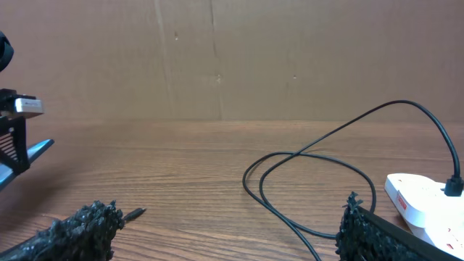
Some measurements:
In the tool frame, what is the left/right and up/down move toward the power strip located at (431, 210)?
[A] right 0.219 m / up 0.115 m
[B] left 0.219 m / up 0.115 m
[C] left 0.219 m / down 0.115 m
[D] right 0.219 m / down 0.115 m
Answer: [D]
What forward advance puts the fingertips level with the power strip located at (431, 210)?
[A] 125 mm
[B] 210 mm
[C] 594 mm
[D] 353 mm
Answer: [A]
